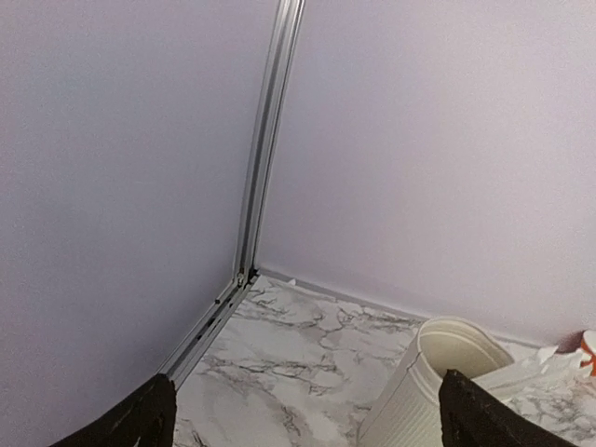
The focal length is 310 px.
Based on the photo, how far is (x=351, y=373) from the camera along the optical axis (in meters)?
0.382

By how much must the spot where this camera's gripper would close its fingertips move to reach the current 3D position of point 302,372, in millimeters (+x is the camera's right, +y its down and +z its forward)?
(-3, 127, 279)

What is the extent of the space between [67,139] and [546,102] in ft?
1.969

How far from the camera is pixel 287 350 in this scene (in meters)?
0.402

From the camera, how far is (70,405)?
0.646ft

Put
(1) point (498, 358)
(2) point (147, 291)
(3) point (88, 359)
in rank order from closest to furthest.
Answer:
1. (3) point (88, 359)
2. (1) point (498, 358)
3. (2) point (147, 291)

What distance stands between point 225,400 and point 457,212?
0.435m

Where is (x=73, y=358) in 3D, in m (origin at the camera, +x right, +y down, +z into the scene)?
(-0.195, 0.109, 0.202)

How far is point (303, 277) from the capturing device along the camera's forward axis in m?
0.585

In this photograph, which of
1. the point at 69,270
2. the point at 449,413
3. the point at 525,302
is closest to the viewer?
the point at 449,413

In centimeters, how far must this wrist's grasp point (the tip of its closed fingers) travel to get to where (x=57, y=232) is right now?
19.6

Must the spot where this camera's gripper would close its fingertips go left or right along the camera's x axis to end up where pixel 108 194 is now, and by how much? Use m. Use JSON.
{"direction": "left", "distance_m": 0.157}

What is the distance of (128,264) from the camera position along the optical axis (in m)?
0.265

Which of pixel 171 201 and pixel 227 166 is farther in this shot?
pixel 227 166

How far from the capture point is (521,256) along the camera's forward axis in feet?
1.523

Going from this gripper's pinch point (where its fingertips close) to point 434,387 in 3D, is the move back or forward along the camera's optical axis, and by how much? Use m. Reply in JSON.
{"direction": "forward", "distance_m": 0.108}

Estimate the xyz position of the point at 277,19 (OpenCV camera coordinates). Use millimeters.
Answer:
(-40, -329, 417)

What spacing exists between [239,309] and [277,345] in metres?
0.086

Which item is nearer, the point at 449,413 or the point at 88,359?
the point at 449,413

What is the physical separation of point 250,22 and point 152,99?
208 mm

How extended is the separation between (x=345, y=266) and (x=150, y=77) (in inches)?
17.19

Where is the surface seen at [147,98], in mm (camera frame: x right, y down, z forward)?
(-132, -112, 229)

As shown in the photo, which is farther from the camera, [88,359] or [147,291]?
[147,291]

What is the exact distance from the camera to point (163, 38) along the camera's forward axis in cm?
21.7

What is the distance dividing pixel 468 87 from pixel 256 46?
1.058ft

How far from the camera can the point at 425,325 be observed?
0.263 meters

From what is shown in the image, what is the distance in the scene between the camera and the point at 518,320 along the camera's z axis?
503 mm
